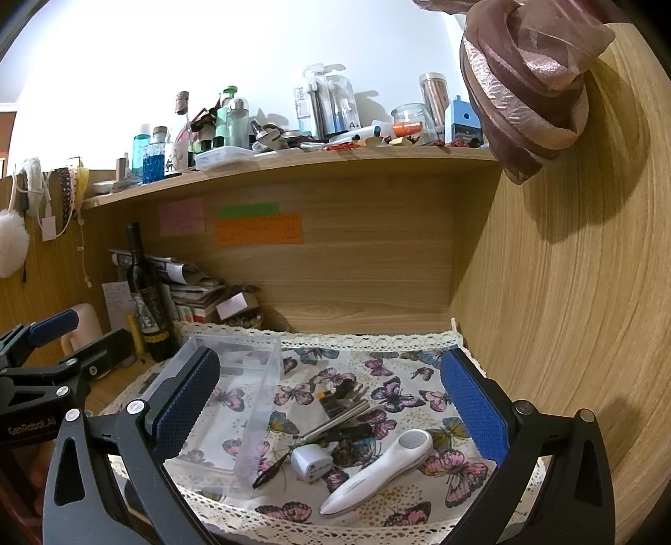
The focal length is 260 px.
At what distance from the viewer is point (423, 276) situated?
537 millimetres

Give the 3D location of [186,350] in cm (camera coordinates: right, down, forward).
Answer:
(-24.4, 12.7, 37.0)

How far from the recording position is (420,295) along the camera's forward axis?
0.547 metres

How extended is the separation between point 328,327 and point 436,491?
0.431m

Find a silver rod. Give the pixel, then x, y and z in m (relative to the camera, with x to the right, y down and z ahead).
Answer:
(336, 422), at (0.003, 0.190, 0.295)

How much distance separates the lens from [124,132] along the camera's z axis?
1.723 feet

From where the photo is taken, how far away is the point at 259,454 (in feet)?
0.820

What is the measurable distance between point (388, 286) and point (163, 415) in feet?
1.710

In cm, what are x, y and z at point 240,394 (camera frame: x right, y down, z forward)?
(-15.1, 19.3, 36.6)

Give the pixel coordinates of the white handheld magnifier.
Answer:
(379,468)

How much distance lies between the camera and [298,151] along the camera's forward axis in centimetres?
30.3

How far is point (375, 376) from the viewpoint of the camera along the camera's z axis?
0.410 meters

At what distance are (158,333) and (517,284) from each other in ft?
2.000

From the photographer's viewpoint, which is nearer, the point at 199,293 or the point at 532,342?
the point at 532,342

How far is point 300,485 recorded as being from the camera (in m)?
0.215

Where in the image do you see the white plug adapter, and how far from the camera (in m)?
(310,462), 0.218 m

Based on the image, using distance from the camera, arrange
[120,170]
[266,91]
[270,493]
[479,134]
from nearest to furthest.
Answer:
[270,493]
[479,134]
[120,170]
[266,91]

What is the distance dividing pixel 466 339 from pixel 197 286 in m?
0.546

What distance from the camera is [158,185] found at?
1.059 feet
